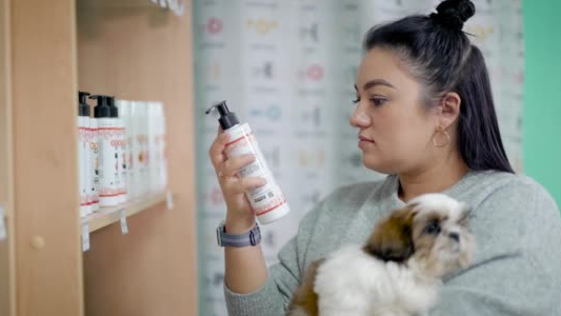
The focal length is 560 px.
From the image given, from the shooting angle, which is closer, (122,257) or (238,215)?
(238,215)

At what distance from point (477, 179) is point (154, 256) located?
110 centimetres

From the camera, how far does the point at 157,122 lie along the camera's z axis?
179 centimetres

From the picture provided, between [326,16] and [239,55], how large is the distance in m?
0.37

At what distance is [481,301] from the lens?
100 centimetres

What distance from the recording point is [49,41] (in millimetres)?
1094

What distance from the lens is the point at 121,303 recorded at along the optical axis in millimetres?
1898

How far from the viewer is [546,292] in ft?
3.44

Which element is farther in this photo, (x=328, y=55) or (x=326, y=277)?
(x=328, y=55)

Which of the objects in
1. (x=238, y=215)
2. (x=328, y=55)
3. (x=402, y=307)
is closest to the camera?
(x=402, y=307)

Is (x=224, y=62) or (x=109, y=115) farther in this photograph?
(x=224, y=62)

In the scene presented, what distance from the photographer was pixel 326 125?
2.20 m

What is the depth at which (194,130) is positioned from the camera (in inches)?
87.3

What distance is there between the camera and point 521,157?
205 cm

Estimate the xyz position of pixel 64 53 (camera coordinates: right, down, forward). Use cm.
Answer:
(-42, -20, 109)

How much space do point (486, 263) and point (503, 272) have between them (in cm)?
3

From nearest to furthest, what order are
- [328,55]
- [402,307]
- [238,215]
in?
[402,307]
[238,215]
[328,55]

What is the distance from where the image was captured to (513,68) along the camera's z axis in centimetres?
206

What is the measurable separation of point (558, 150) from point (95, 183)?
1.65 metres

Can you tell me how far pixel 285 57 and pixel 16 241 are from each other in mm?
1339

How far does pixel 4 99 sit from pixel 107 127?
35 centimetres

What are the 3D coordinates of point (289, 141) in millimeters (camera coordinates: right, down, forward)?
(37, -64, 2211)

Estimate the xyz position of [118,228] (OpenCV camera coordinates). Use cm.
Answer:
(-54, 23, 189)
